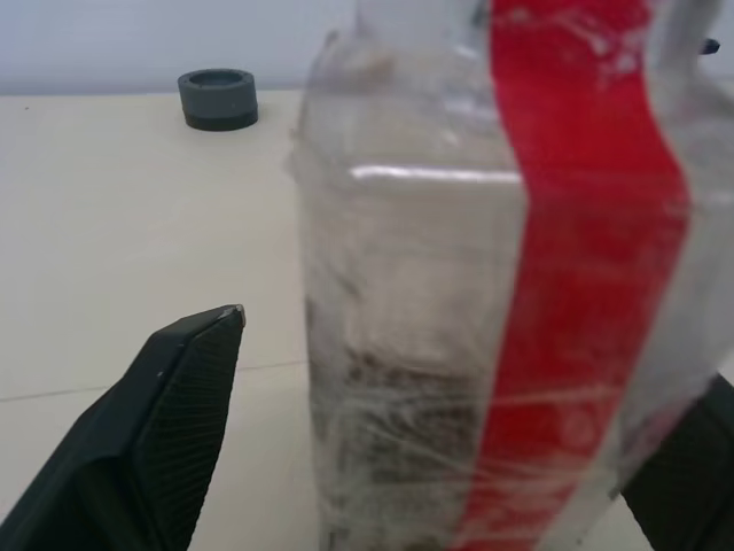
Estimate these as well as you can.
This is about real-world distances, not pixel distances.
The segment joining the point at <168, 416> and the point at <155, 358> has a length of 0.010 m.
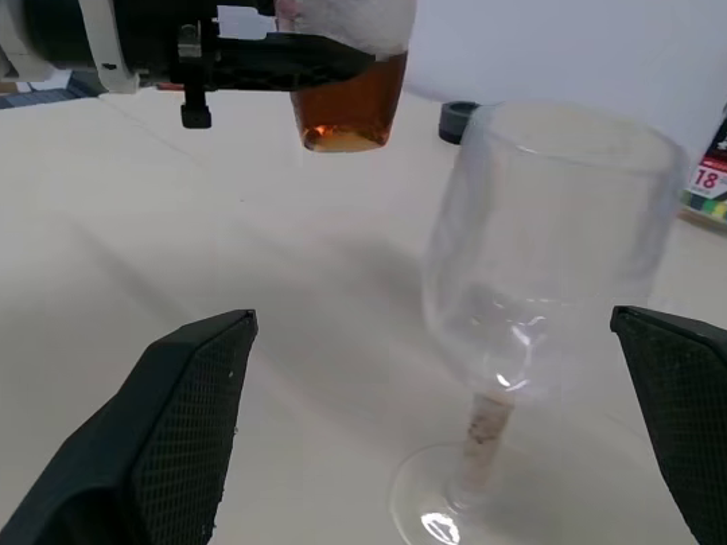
The segment joining the point at <86, 439> and the point at <241, 85> has a length of 0.207 m.
